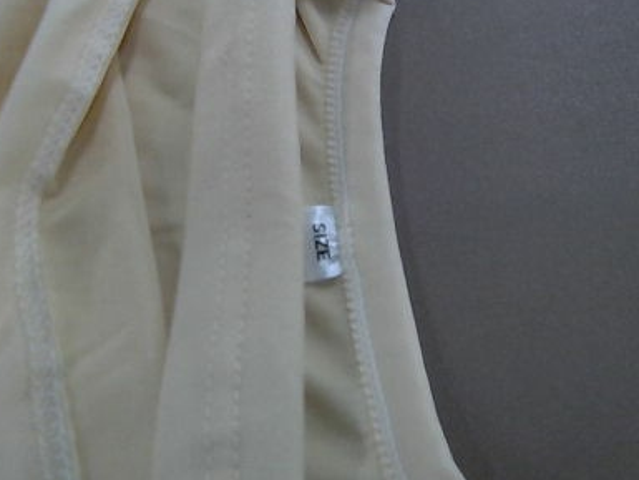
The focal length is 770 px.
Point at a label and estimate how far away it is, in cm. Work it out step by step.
Location: (321, 225)
Opposite edges: (323, 206), (323, 279)
Size in pixels = 279 - 206 = 73 px
Physical size ≈ 1.9 cm
Distance = focal length × physical size / size in pixels = 770 × 1.9 / 73 = 20.0 cm
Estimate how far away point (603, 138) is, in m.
0.21
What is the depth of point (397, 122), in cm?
21.5
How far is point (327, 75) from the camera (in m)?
0.21
